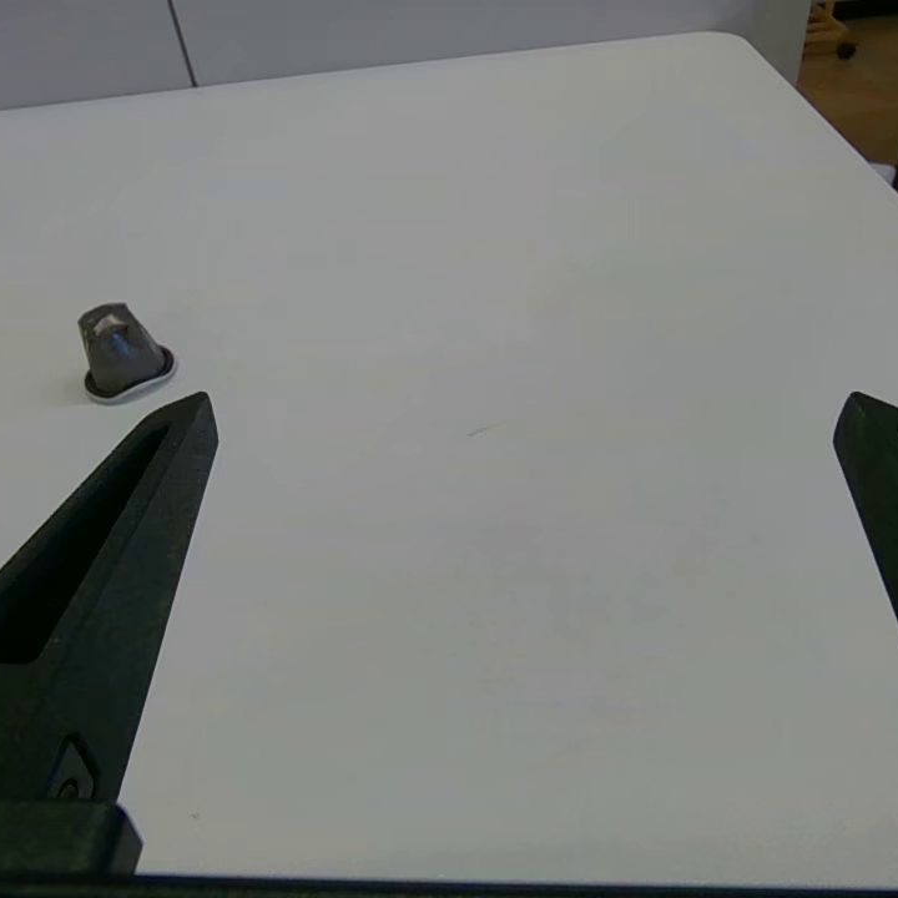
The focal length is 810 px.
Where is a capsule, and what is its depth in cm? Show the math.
Position in the image: (120, 354)
Endpoints: (102, 305), (136, 390)
Span in pixels = sqrt((136 - 102)^2 + (390 - 305)^2) = 92 px
Physical span ≈ 3.1 cm
Distance = focal length * physical span / span in pixels = 810 * 3.1 / 92 = 27.3 cm
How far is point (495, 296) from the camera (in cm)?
32.6
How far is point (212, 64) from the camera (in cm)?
58.5
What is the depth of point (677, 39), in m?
0.586
